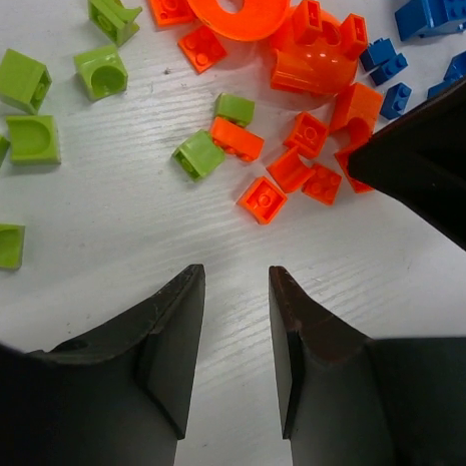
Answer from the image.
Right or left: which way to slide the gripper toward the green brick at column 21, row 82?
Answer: Left
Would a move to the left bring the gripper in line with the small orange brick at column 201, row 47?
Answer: Yes
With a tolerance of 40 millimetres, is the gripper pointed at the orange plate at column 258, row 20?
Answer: No
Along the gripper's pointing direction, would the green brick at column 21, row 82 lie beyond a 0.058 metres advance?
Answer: No
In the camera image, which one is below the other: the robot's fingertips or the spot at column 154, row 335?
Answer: The spot at column 154, row 335
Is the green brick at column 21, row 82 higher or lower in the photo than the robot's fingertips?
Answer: Higher
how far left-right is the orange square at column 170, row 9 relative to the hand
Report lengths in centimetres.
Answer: 3.0 centimetres left
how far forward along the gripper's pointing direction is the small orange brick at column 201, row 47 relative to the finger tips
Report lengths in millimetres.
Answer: 89 millimetres
